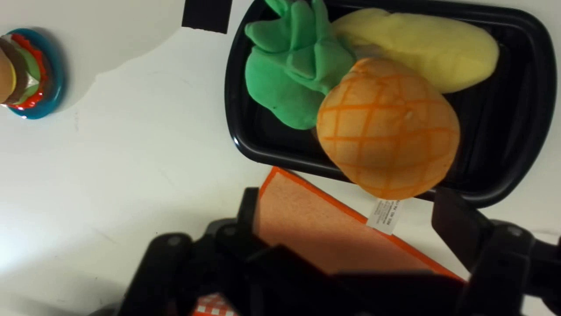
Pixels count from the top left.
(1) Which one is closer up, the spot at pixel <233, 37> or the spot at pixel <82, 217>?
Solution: The spot at pixel <233, 37>
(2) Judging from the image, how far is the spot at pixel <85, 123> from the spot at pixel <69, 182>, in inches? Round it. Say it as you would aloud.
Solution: Three inches
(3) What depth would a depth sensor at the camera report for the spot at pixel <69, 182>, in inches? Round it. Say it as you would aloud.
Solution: Fifteen inches
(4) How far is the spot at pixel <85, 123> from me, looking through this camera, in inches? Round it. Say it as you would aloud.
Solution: Fourteen inches
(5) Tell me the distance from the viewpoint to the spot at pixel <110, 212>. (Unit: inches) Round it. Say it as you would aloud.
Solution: Fifteen inches
